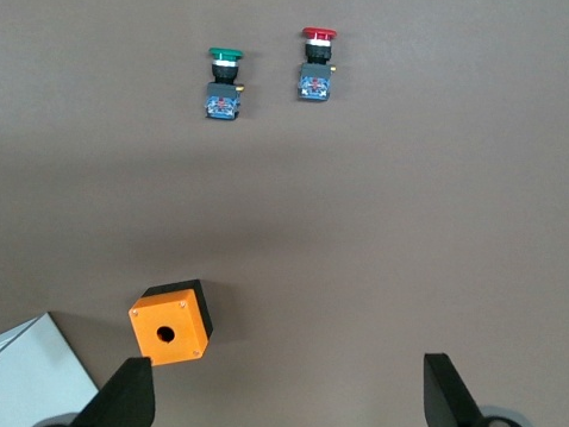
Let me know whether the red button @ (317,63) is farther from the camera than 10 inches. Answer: Yes
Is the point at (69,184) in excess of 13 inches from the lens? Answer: Yes
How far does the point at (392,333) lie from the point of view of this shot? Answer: About 24.3 inches
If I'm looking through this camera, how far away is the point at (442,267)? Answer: About 23.1 inches
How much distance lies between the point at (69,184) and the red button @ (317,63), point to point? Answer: About 13.5 inches
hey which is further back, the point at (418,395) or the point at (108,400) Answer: The point at (418,395)
